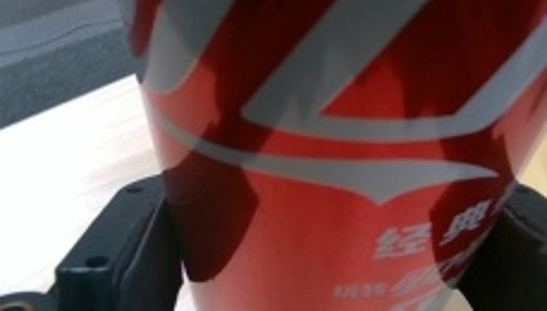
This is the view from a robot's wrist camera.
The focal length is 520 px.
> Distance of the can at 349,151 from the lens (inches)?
about 2.2 in
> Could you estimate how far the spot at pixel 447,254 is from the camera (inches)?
about 2.8 in
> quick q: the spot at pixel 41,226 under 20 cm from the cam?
no
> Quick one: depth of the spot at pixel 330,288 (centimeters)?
about 7.1 cm
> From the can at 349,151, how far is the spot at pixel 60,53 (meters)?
about 1.654 m
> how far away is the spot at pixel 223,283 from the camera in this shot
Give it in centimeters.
about 8.1 cm
